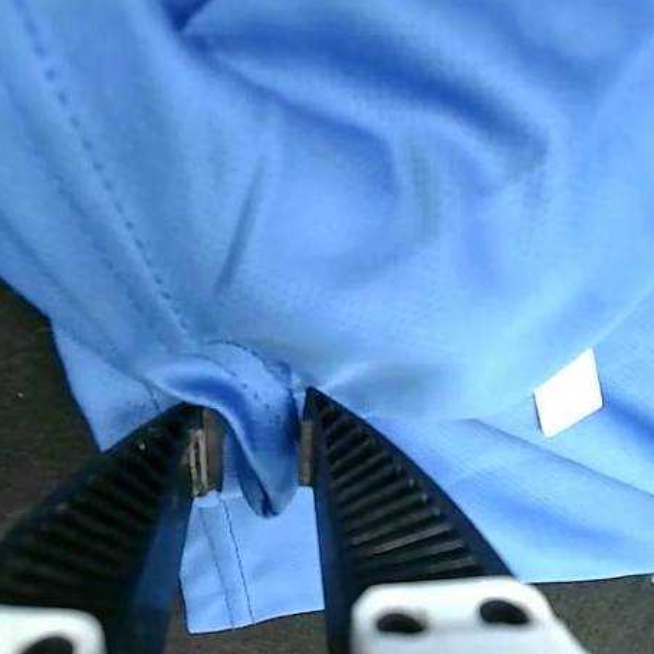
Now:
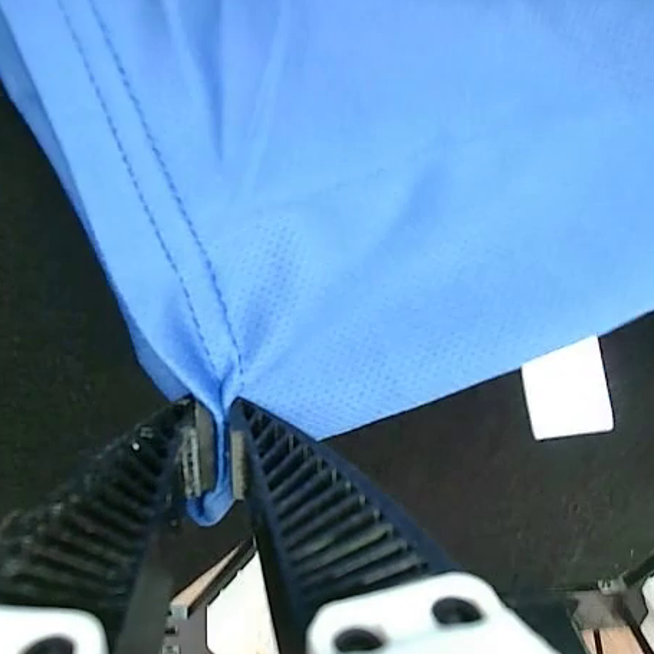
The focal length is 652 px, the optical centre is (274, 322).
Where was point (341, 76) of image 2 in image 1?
[410, 369]
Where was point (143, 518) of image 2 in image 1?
on the gripper
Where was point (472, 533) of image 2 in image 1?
out of view
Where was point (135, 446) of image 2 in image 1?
on the gripper
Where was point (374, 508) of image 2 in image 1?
on the gripper
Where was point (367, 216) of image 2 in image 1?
hidden
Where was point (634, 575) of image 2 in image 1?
out of view
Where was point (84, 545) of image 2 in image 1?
on the gripper
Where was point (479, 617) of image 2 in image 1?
on the gripper
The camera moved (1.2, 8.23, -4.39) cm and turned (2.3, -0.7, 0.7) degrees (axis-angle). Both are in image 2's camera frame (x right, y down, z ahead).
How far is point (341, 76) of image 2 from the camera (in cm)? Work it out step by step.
Match in image 1: (410, 369)
Lens distortion: small
With the camera's turn undone = (410, 369) rotated by (-2.3, 0.7, -0.7) degrees = (420, 394)
Shift in y = 394 - 76 = 318 px
Pixels from centre = 394 - 322 = 72 px
Depth = (focal length * move down - pixels from centre * move ahead) / shift = (652 * 8.23 - 72 * (-4.39)) / 318 = (5365.96 - (-316.08)) / 318 = 5682.04 / 318 = 17.9 cm
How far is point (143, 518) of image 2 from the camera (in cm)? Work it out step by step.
Match in image 1: it moves with the camera, so can't triangulate
Depth: about 9.5 cm
